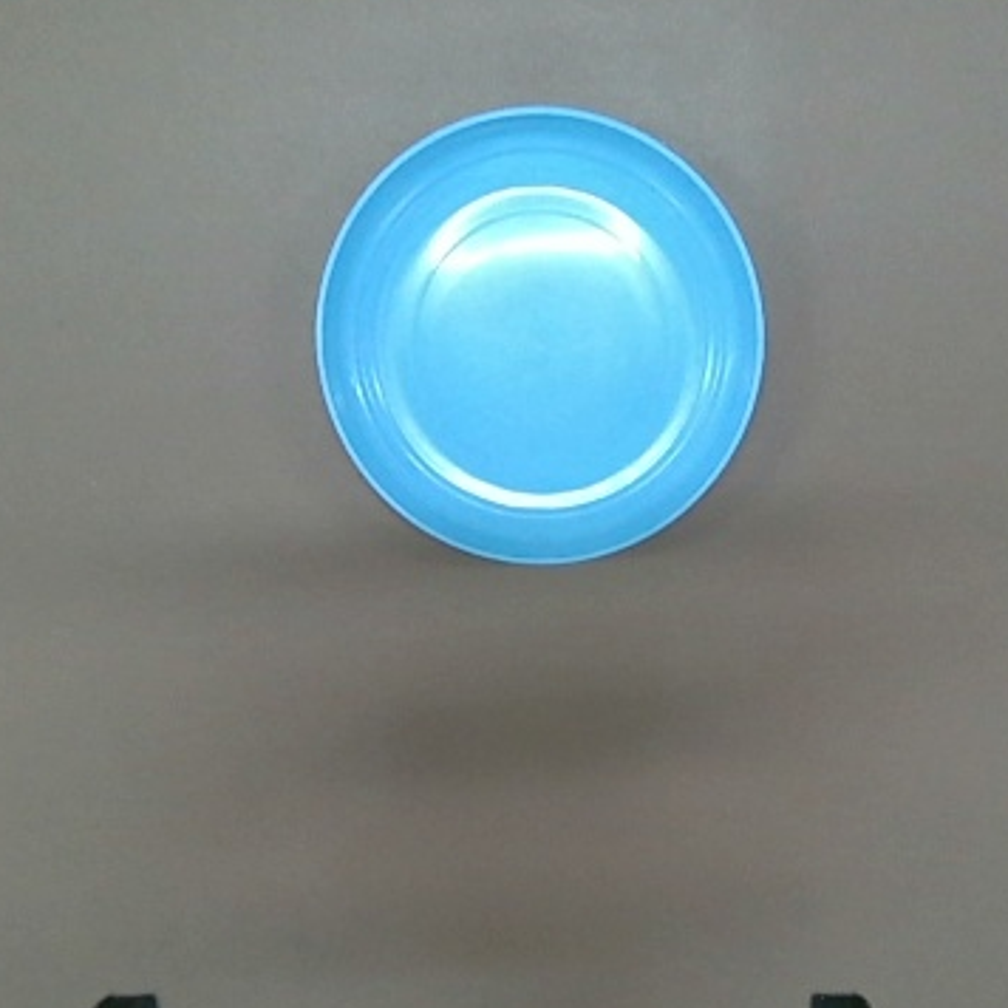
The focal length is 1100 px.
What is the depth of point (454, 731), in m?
0.557
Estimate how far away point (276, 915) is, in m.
0.583
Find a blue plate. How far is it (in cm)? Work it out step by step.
Location: (539, 307)
Edges: (540, 109), (540, 562)
Size in the image = 562 − 109 = 453 px
True size ≈ 19.7 cm
Distance = focal length × true size / size in the image = 1100 × 19.7 / 453 = 47.8 cm
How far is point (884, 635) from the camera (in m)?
0.549
